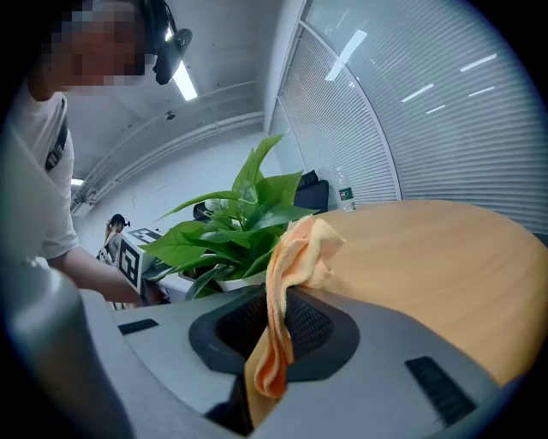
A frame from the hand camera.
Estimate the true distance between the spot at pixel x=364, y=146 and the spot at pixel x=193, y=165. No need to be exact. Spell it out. three hundred thirteen centimetres
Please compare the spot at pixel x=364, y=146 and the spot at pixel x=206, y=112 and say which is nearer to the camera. the spot at pixel x=364, y=146
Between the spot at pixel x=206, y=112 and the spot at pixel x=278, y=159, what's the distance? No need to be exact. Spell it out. one hundred ninety centimetres
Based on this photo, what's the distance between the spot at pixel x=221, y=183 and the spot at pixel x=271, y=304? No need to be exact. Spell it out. two hundred eighty-nine centimetres
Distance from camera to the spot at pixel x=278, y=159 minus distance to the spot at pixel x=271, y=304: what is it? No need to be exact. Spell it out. two hundred forty-four centimetres
